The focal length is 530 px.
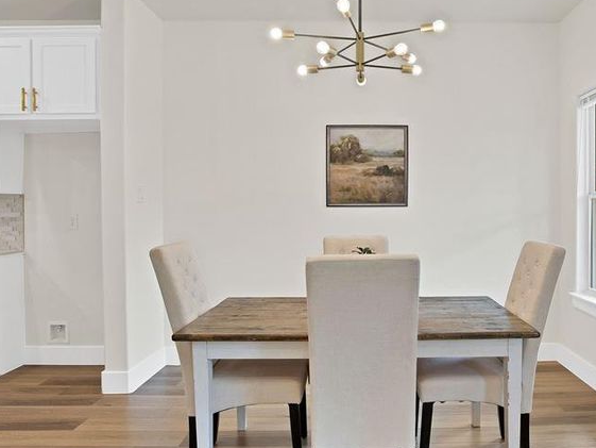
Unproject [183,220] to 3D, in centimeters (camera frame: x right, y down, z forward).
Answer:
(-90, -3, 446)

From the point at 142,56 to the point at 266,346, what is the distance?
2709mm

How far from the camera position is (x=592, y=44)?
3.49 metres

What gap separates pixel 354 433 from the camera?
6.75 ft

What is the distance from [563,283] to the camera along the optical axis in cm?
403

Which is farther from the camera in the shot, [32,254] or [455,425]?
[32,254]

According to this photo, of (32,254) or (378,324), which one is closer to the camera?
(378,324)

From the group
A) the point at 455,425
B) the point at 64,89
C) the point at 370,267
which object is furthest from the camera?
the point at 64,89

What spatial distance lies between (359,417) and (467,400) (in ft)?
1.92

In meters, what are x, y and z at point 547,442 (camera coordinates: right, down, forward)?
(1.32, 1.15, 2.69)

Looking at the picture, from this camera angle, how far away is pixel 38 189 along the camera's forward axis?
4.60 metres

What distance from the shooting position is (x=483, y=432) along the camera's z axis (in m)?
2.87

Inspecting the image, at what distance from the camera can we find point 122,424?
10.8 ft

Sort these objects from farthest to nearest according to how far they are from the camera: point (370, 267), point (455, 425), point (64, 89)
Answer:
1. point (64, 89)
2. point (455, 425)
3. point (370, 267)

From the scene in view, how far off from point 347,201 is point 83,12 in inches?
97.2

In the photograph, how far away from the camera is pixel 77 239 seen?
15.0 feet

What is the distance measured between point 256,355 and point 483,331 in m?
0.96

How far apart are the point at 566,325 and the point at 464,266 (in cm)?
92

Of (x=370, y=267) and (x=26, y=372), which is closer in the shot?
(x=370, y=267)

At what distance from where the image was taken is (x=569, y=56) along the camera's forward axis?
3.88 metres

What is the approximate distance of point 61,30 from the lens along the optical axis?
3.95 meters

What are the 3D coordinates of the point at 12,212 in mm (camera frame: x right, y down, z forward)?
(-2253, -96, 4628)

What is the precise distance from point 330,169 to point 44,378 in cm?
264
